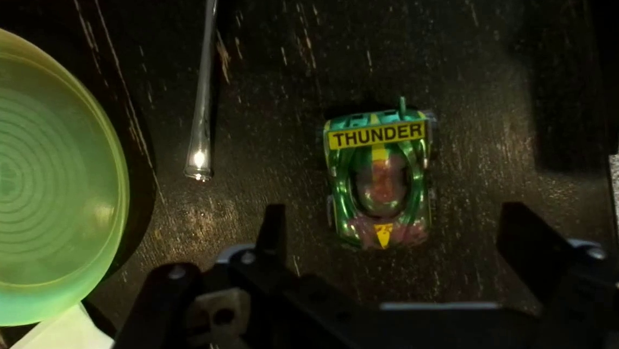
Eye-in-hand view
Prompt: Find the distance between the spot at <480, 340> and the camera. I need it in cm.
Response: Estimated at 8.5 centimeters.

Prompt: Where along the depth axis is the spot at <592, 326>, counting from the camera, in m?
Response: 0.079 meters or so.

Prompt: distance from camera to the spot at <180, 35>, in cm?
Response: I'd estimate 23.6 centimeters.

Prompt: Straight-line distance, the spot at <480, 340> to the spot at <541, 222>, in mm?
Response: About 67 millimeters, straight-line.

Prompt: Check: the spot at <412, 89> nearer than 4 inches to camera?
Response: No.

